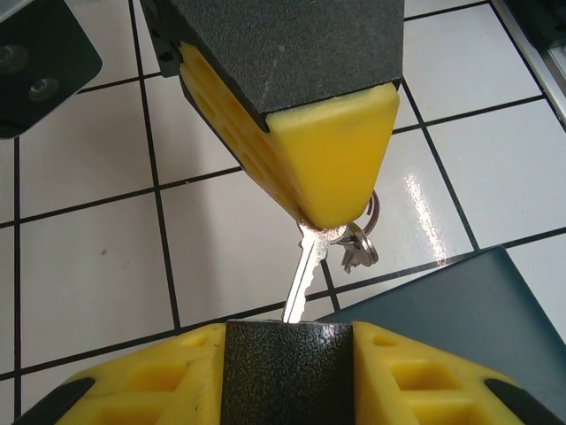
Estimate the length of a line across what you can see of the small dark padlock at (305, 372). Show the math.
True size: about 3.1 cm
Edges: (223, 372), (353, 372)
Apparent size = 353 - 223 = 130 px
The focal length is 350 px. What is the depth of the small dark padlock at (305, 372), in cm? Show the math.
Distance from the camera = focal length * true size / apparent size = 350 * 3.1 / 130 = 8.3 cm
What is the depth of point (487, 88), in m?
0.268
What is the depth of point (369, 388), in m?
0.072
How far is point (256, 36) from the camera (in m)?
0.076
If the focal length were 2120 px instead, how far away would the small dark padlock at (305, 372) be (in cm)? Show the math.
Distance from the camera = focal length * true size / apparent size = 2120 * 3.1 / 130 = 50.6 cm
